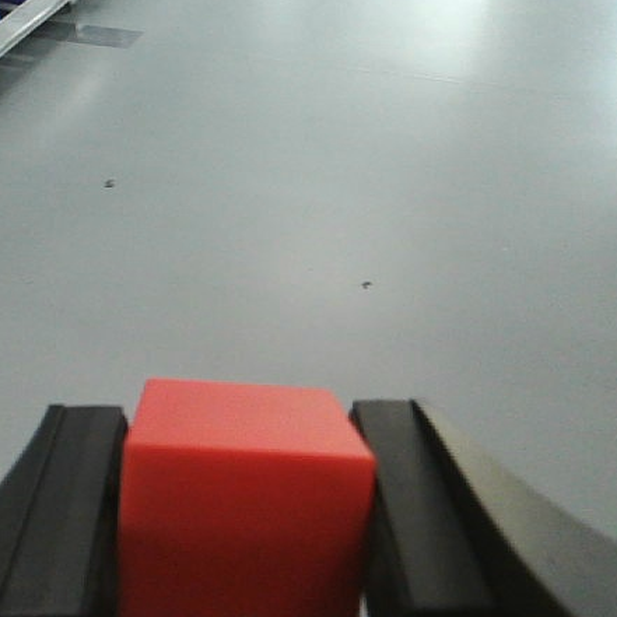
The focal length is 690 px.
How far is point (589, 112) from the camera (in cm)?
192.8
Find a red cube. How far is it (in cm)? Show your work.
Pixel: (249, 479)
Endpoints: (121, 499), (371, 499)
Apparent size = 371 - 121 = 250 px
Physical size ≈ 3.5 cm
Depth = focal length · physical size / apparent size = 690 · 3.5 / 250 = 9.7 cm
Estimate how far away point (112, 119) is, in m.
2.08
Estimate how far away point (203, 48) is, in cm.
237.0
